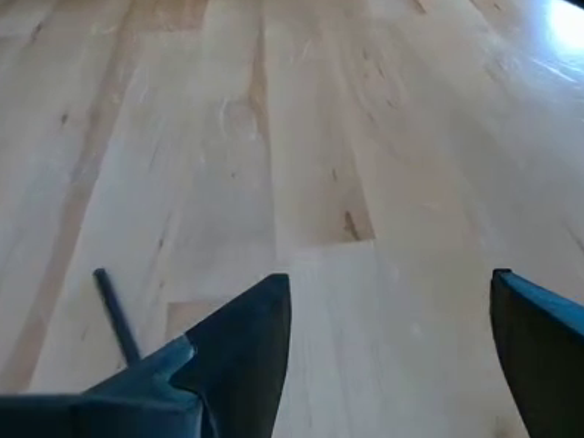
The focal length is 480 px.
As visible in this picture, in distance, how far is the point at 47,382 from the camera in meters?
0.175

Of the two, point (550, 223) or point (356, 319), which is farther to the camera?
point (550, 223)

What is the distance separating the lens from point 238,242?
0.214m

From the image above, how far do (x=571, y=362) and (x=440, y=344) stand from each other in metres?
0.104

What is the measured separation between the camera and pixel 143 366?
2.66 inches

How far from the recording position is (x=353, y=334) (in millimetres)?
176

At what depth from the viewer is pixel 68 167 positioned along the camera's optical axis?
0.261m

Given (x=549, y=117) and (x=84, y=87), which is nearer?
(x=549, y=117)

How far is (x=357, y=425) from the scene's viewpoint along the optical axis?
153 millimetres

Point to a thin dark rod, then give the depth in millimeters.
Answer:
[115, 311], 193 millimeters

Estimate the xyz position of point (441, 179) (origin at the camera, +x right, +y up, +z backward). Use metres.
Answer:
(0.075, 0.020, -0.232)

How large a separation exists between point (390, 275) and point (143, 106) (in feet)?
0.618

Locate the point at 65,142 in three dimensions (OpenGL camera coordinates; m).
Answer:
(-0.123, 0.042, -0.277)

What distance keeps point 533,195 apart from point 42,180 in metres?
0.243

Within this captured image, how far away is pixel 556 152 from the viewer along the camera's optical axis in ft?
0.787

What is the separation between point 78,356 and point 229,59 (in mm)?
222

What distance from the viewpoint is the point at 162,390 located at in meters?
0.061

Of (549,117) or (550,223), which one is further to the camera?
(549,117)
